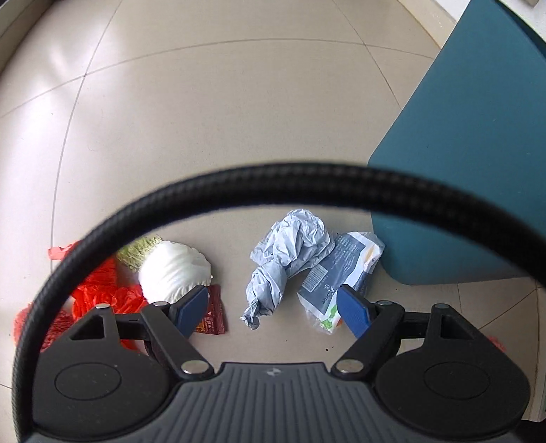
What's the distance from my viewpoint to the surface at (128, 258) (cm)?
28.6 centimeters.
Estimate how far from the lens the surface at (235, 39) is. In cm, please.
39.4 centimeters.
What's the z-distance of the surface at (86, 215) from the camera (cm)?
28.2 centimeters.
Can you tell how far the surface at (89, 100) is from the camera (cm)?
33.1 centimeters.
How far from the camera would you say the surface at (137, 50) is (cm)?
37.1 centimeters.
